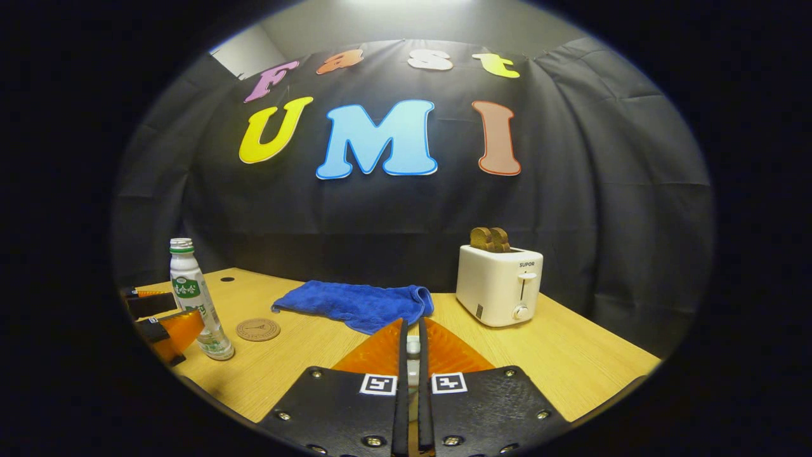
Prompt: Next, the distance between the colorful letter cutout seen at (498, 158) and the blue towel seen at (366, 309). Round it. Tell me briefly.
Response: Straight line: 61 cm.

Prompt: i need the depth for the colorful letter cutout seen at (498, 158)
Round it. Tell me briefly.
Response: That's 56 cm.

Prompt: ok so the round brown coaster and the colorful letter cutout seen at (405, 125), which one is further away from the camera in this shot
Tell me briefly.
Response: That would be the colorful letter cutout.

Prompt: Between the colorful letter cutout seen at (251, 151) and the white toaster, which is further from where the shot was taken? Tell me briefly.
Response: The colorful letter cutout is further.

